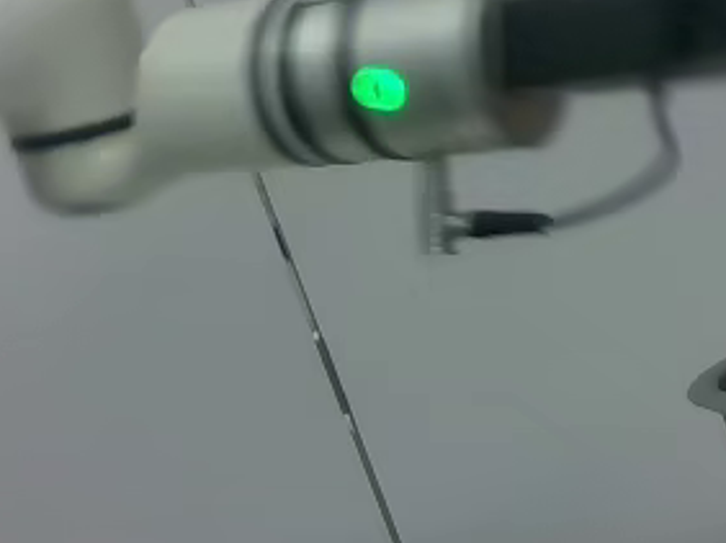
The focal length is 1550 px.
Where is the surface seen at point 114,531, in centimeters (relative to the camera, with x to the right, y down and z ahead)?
(-13.9, 14.6, 87.5)

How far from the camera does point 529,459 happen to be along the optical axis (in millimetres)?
886

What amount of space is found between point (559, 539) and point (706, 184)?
0.218 m

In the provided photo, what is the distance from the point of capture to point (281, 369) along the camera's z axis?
0.872 metres

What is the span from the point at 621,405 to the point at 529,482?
0.225 ft

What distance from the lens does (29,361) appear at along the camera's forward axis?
0.863m

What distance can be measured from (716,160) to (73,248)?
14.25 inches

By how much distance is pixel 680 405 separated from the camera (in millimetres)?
888

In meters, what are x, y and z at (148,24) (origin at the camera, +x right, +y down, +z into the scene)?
(-0.118, -0.136, 0.854)

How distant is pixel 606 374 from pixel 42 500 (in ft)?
1.064

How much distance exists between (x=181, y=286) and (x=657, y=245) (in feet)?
0.881

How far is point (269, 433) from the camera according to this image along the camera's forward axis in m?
0.875

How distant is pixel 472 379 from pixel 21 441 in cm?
25.4

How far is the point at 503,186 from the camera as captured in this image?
870mm

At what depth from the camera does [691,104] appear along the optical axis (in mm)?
871

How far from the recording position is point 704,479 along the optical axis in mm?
894

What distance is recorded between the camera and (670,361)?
0.886 m

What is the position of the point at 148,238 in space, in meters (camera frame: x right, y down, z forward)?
(-0.119, -0.019, 0.861)
